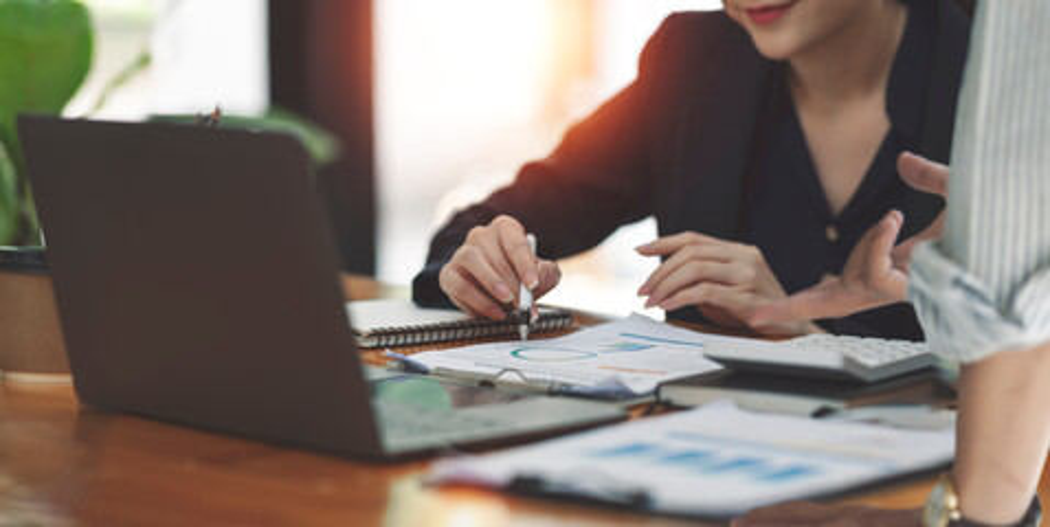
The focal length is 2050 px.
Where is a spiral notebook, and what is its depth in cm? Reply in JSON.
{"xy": [436, 323], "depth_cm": 177.2}
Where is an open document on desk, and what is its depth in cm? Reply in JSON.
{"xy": [706, 460], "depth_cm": 119.3}
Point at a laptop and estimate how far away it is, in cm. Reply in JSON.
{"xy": [233, 297], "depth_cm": 128.9}
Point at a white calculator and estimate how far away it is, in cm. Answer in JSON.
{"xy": [824, 356], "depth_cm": 141.4}
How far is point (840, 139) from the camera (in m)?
2.296
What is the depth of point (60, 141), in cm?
137.6
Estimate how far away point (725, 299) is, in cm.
191.4
